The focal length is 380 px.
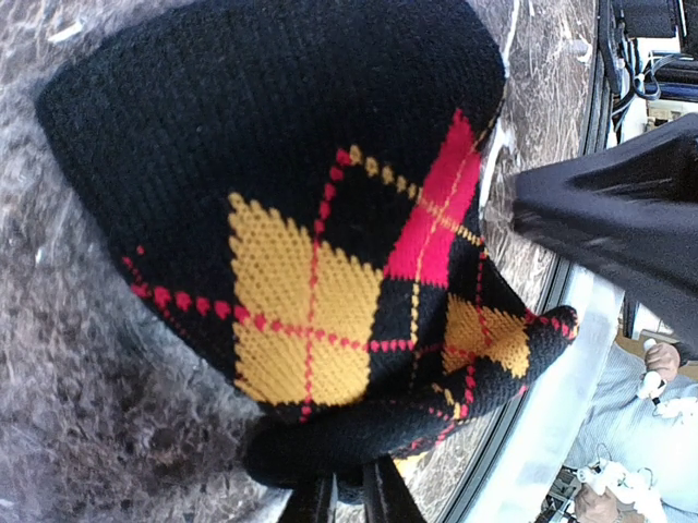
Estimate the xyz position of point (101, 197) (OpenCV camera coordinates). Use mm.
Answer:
(-32, -9, 44)

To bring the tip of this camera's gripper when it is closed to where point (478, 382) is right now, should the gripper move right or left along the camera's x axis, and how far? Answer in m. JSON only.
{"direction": "right", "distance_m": 0.032}

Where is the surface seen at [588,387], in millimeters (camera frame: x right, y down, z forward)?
(351, 176, 430)

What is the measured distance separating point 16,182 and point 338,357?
6.7 centimetres

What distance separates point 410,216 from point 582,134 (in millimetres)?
212

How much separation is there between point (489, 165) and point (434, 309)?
0.06 meters

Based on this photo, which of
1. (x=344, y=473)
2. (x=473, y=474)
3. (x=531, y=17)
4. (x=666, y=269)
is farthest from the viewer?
(x=473, y=474)

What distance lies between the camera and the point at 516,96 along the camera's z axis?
130 mm

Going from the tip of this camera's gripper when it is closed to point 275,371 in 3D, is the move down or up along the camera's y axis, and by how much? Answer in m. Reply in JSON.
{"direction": "up", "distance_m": 0.032}

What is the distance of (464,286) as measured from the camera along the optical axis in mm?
101

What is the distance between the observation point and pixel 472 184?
8.3cm

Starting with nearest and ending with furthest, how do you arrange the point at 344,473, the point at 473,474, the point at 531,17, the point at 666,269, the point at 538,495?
the point at 666,269, the point at 344,473, the point at 531,17, the point at 473,474, the point at 538,495

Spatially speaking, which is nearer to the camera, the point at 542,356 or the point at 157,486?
the point at 157,486

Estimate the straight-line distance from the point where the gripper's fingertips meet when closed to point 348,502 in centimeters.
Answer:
1.7

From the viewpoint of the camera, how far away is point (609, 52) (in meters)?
0.22

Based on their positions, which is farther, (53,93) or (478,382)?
(478,382)

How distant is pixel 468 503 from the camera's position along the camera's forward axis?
0.20 metres

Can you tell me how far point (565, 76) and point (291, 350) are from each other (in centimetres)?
21.0

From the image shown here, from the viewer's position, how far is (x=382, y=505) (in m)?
0.06

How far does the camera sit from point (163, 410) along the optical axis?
6.3 cm

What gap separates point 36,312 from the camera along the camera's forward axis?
46mm

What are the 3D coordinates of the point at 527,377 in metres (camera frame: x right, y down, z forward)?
(0.050, 0.030, 0.088)

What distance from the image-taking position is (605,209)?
2.78 inches

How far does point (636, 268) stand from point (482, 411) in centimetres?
5.2

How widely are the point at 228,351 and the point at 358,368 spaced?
3.3 centimetres

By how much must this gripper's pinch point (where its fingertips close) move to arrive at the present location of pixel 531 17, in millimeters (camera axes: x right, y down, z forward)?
(87, -165, 41)
